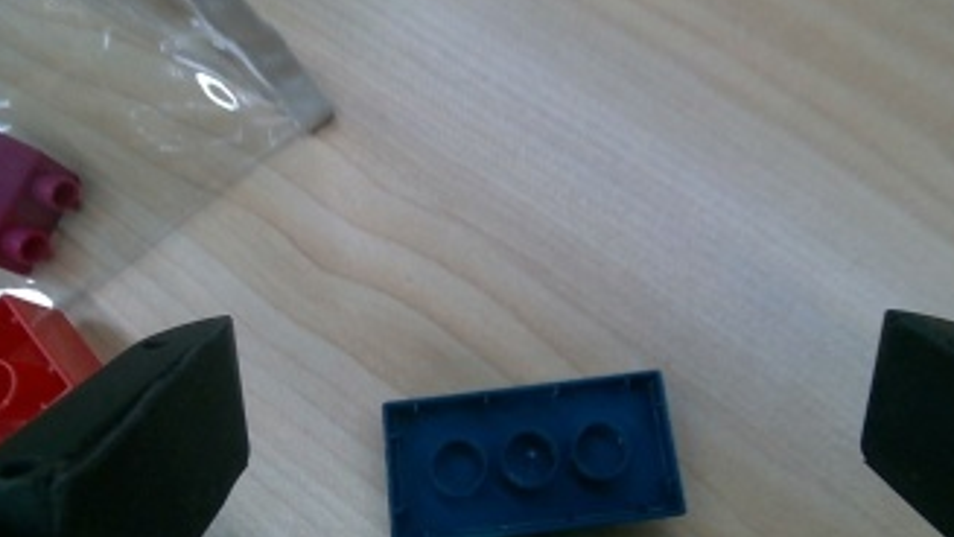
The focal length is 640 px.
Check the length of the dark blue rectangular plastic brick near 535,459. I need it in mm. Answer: 63 mm end to end.
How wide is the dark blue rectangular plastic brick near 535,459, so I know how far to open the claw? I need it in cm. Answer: That'd be about 3.1 cm.
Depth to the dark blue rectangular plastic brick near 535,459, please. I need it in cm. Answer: About 14.2 cm.
